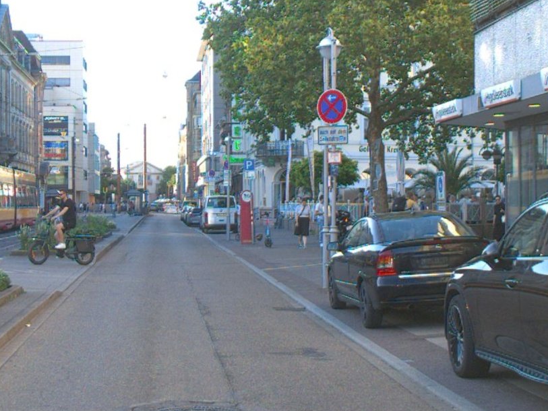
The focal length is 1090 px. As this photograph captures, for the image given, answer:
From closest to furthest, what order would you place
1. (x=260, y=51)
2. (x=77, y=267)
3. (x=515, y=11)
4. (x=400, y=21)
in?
1. (x=515, y=11)
2. (x=77, y=267)
3. (x=260, y=51)
4. (x=400, y=21)

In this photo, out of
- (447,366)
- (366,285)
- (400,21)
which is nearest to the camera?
(447,366)

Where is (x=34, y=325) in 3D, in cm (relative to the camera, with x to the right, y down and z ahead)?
(-308, 146, 1379)

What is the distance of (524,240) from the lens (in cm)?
899

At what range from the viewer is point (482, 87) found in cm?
2396

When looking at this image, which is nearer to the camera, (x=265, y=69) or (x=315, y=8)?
(x=265, y=69)

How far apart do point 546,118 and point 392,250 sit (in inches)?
370

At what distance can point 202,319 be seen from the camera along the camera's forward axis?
14.9m

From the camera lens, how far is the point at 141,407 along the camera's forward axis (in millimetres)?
8360

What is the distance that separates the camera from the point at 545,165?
73.7 feet

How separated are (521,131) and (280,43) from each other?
15673 mm

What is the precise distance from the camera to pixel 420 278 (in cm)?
1352

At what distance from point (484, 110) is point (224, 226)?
3807cm

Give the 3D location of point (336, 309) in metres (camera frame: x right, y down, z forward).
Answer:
(0.94, 1.50, 16.61)

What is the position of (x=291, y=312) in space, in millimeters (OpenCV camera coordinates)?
(259, 1528, 16395)

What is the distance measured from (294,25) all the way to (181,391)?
1172 inches

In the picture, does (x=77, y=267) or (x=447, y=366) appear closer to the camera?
(x=447, y=366)

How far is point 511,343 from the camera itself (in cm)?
1055

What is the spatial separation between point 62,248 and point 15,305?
12.0m

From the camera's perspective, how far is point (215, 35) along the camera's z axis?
43.6m

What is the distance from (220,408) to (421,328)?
5.80 meters

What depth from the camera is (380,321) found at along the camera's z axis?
1405 cm

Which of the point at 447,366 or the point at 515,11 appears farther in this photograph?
the point at 515,11
